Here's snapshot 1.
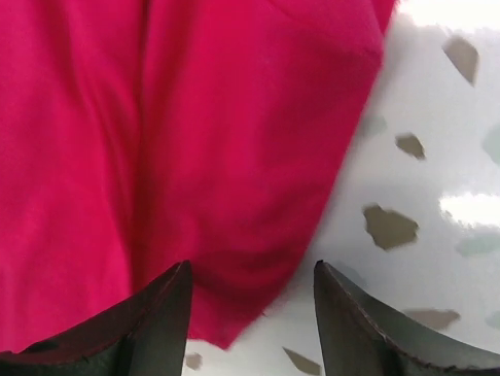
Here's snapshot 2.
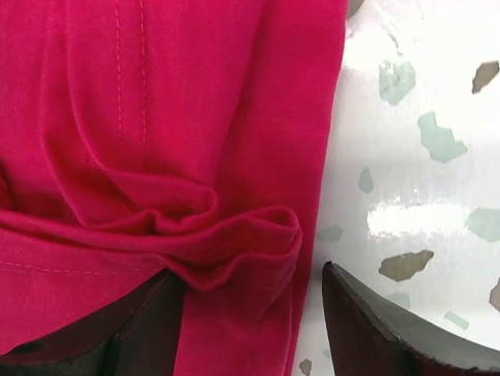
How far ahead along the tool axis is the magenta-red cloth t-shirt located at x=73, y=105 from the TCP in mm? 22 millimetres
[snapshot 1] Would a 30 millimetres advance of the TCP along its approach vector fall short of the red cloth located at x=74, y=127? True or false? true
